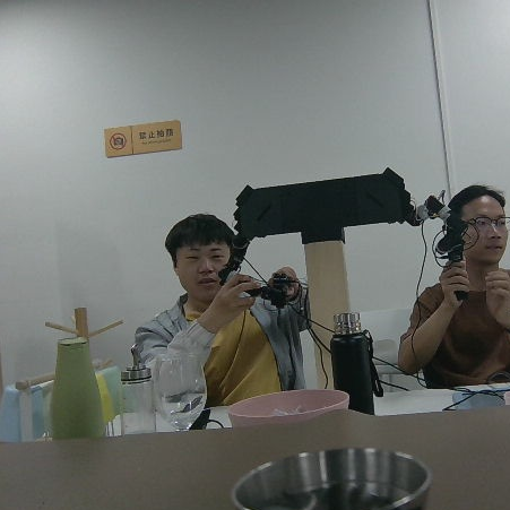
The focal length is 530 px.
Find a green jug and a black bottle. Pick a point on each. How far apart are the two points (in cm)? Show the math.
Green jug: at (77, 415), depth ≈ 76.9 cm
Black bottle: at (348, 345), depth ≈ 95.4 cm
Gap in the image plane ≈ 41.3 cm
Depth gap = 95.4 − 76.9 = 18.5 cm
Straight-line distance = √(gap in the image plane² + depth gap²) = √(41.3² + 18.5²) = 45.3 cm
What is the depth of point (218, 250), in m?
1.60
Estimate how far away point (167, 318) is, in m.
1.65
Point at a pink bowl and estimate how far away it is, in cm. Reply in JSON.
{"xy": [252, 407], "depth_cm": 90.4}
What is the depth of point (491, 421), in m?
0.59
